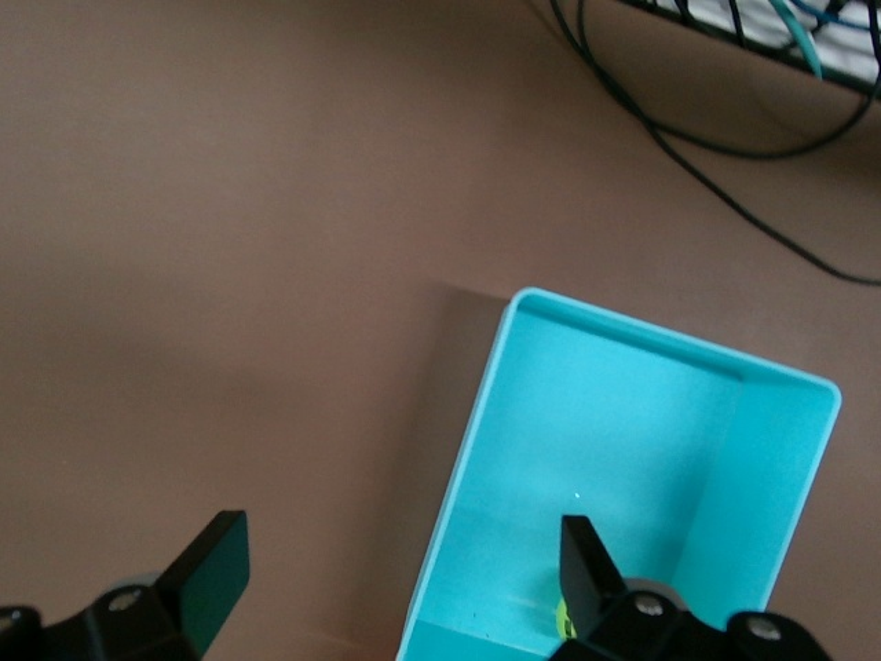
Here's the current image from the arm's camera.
**Question:** fingertips—the blue bin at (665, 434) distance?
**Answer:** About 0.361 m.

